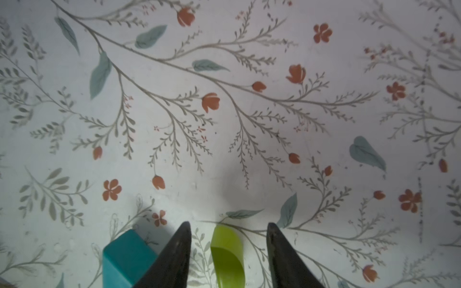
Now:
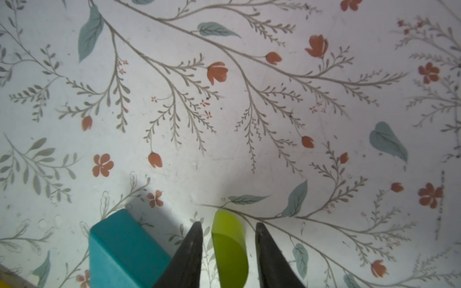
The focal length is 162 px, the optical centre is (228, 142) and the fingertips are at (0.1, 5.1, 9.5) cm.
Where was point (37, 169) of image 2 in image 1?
[53, 197]
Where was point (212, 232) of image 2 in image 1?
[211, 246]
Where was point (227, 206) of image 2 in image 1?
[224, 221]
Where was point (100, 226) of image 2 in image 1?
[110, 246]
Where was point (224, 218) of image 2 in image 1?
[222, 232]
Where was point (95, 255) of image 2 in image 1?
[107, 273]
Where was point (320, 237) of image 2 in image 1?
[313, 246]
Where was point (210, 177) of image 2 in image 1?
[208, 195]
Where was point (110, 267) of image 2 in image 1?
[121, 284]
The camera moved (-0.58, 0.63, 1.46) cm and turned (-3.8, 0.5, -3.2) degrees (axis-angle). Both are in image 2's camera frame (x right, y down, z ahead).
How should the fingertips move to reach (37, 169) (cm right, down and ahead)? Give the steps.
In image 1: (53, 197)
Lens distortion: small
Without the rotation = (53, 197) rotated by (3.8, -0.5, 3.2) degrees = (51, 176)
Parallax in x = 51 - 37 = 14 px
Pixels from centre = 51 - 228 = -177 px
Depth = (focal length × move right - pixels from centre × move ahead) / parallax = (162 × (-0.58) - (-177) × 1.46) / 14 = (-93.96 - (-258.42)) / 14 = 164.46 / 14 = 11.7 cm
Right of the camera = (x - centre x) × depth / focal length = (37 - 228) × 11.7 / 162 = -13.8 cm
Down from the camera = (y - centre y) × depth / focal length = (169 - 142) × 11.7 / 162 = 1.9 cm
Offset = (right, down, depth) - fingertips = (-13.8, 1.9, 11.7) - (0.1, 5.1, 9.5) = (-13.9, -3.2, 2.2) cm
Would the fingertips close on that exact spot? no
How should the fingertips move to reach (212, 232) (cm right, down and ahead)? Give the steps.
In image 1: (211, 246)
Lens distortion: small
Without the rotation = (211, 246) rotated by (3.8, -0.5, 3.2) degrees = (205, 230)
Parallax in x = 205 - 212 = -7 px, too small to triangulate
Estimated depth ≈ 8.9 cm
Right of the camera ≈ -0.9 cm
Down from the camera ≈ 4.7 cm
Offset = (right, down, depth) - fingertips = (-0.9, 4.7, 8.9) - (0.1, 5.1, 9.5) = (-1.0, -0.4, -0.6) cm
Would the fingertips close on that exact spot? yes
